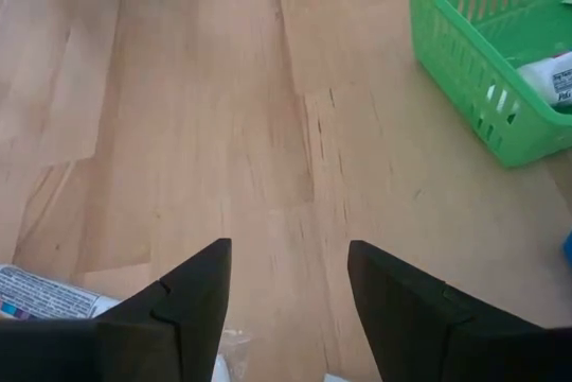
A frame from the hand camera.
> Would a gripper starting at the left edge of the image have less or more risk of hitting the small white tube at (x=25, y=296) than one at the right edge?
More.
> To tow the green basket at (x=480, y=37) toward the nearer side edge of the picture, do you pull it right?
Yes.
